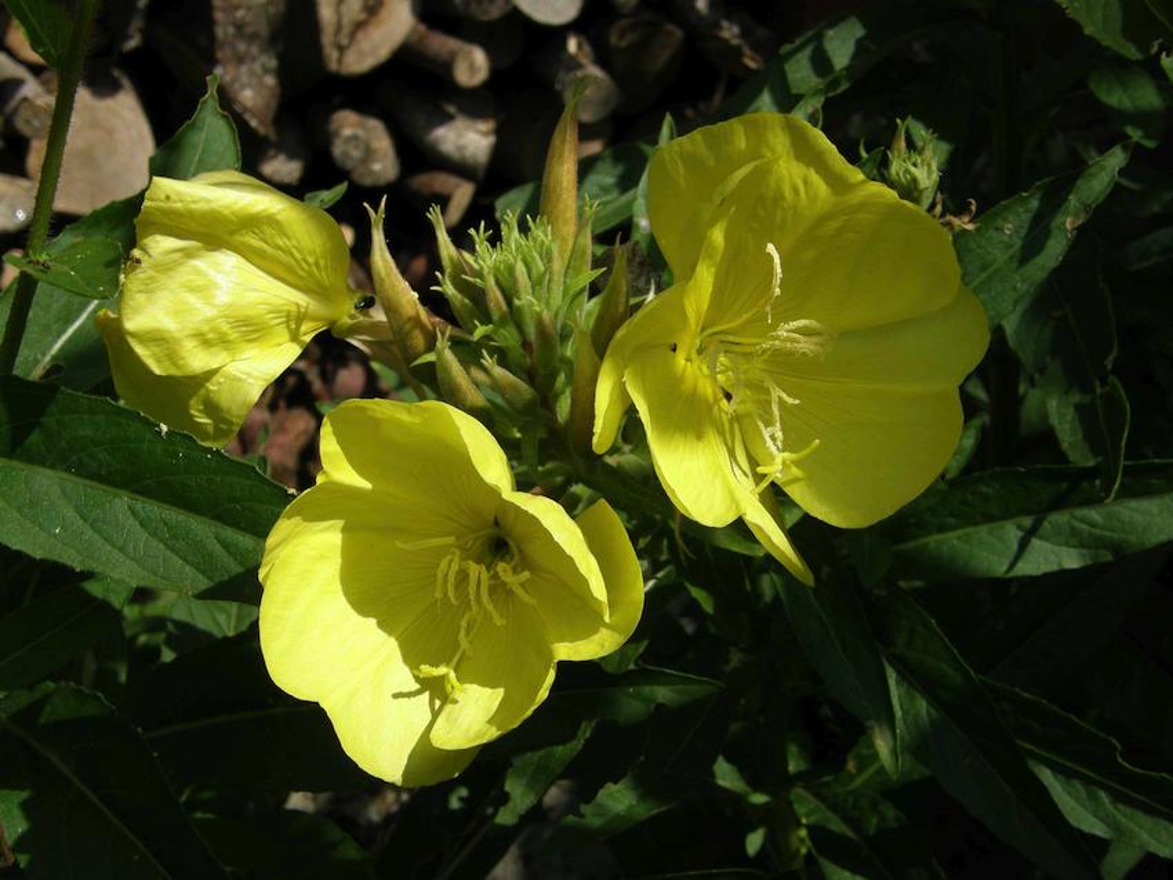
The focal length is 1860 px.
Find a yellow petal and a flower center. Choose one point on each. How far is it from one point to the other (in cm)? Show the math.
Yellow petal: pixel (355, 631), depth ≈ 29.7 cm
Flower center: pixel (761, 371), depth ≈ 31.1 cm
Offset in the image plane ≈ 7.8 cm
Depth offset = 31.1 - 29.7 = 1.4 cm
Straight-line distance = √(offset in the image plane² + depth offset²) = √(7.8² + 1.4²) = 7.9 cm
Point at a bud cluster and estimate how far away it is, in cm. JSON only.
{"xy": [512, 313], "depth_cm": 29.7}
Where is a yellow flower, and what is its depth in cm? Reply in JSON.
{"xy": [790, 337], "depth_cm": 31.1}
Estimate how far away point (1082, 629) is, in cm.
38.9
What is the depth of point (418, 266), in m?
0.614
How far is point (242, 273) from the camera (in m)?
0.302
